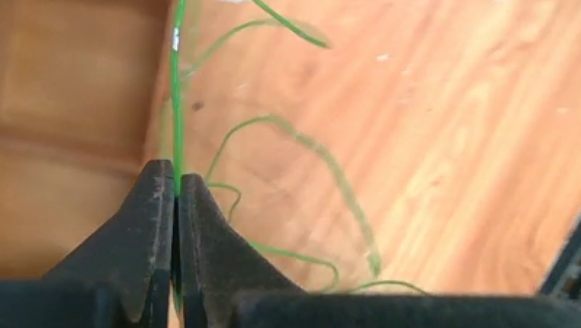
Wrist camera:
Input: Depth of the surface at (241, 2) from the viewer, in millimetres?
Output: Close to 327 mm.
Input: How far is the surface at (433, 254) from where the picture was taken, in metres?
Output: I'd say 0.370 m.
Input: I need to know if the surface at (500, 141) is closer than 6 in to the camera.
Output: No
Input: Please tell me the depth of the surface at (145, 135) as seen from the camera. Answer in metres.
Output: Roughly 0.306 m.
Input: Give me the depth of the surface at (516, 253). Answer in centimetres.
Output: Around 37.9 cm.
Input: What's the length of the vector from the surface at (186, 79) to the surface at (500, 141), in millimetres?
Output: Looks like 174 mm.
